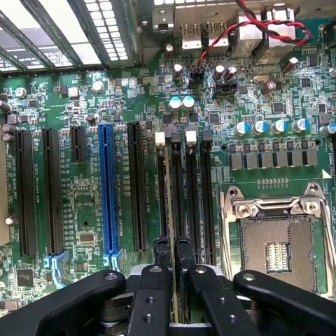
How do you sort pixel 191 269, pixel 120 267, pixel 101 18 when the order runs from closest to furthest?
1. pixel 191 269
2. pixel 101 18
3. pixel 120 267

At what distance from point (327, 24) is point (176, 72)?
110mm

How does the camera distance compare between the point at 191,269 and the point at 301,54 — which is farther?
the point at 301,54

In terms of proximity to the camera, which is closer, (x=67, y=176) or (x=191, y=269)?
(x=191, y=269)

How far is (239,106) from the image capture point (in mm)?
201

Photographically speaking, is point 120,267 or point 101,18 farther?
point 120,267

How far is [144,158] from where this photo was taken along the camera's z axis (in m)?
0.198

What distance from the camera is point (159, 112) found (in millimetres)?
200

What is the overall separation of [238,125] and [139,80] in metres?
0.078

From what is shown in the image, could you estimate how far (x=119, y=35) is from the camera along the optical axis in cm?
15.5

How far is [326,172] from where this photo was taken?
20.0 cm

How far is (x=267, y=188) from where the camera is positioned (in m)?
0.199

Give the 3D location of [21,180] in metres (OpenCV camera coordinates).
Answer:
(-0.104, 0.009, 0.188)

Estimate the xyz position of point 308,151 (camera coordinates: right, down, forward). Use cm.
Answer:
(9.7, -1.1, 19.5)

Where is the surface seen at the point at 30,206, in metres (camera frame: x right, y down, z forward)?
(-0.100, 0.028, 0.192)

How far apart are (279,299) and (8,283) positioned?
188mm

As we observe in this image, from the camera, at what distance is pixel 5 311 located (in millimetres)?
191

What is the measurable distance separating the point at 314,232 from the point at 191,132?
112 millimetres

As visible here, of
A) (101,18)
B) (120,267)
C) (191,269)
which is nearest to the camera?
(191,269)

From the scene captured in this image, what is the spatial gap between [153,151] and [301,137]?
105 mm

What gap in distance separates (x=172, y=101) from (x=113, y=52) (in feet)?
0.163

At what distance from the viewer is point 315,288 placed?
19.5cm

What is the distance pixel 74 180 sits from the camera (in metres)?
0.197
